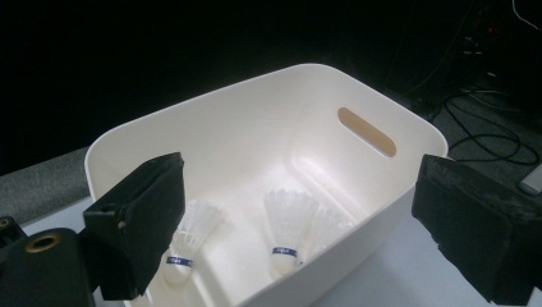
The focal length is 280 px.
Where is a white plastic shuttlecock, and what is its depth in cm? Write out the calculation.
Pixel: (200, 220)
Endpoints: (168, 280), (207, 203)
Span in the image = sqrt((207 - 168)^2 + (280 - 203)^2) = 86 px
Actual span: about 9.3 cm
Depth = focal length * actual span / span in the image = 280 * 9.3 / 86 = 30.3 cm
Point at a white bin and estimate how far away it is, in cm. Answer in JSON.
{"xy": [260, 136], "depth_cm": 34.6}
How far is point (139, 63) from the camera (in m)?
1.090
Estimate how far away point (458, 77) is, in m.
1.508
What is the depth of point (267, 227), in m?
0.334
